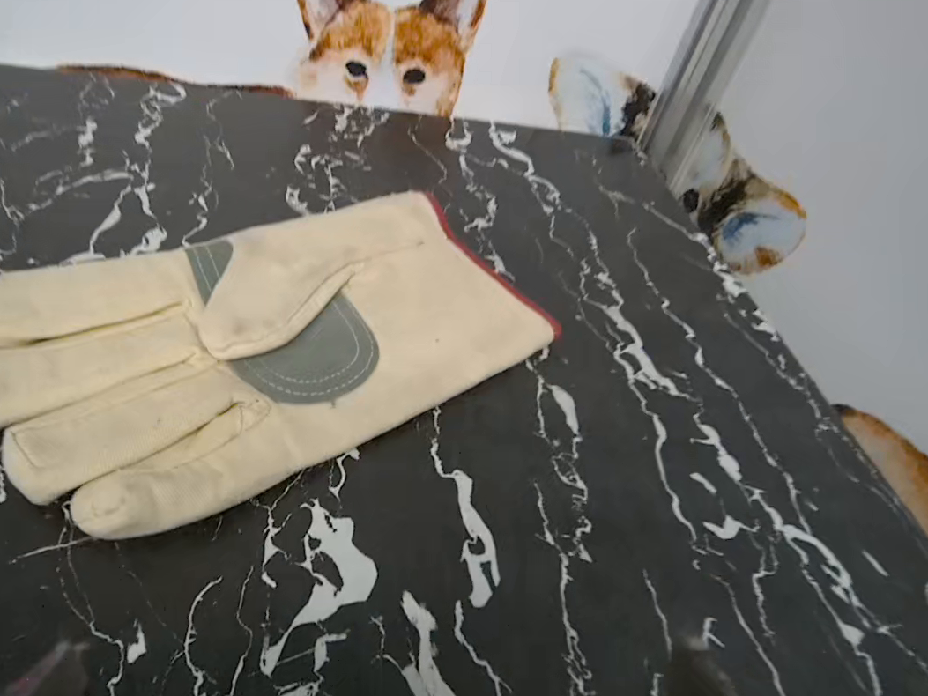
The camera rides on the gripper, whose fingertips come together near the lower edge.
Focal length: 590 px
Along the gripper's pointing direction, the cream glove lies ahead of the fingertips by 158 mm.
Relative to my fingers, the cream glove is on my left.
